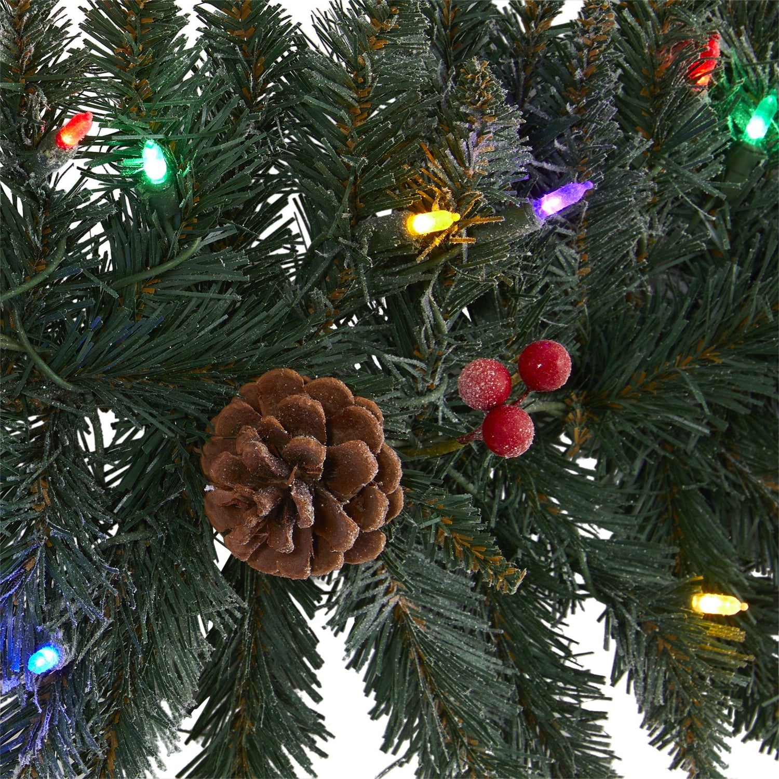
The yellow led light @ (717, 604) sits 13 inches from the camera.
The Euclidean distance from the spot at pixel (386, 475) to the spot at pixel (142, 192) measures 4 inches.
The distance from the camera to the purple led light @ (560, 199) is 11 inches.
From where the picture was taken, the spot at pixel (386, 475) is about 10 inches away.
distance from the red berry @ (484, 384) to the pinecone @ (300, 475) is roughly 2 inches
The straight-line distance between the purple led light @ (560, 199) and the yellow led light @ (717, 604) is 5 inches.
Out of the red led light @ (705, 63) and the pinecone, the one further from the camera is the red led light.
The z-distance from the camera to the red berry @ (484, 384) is 11 inches.
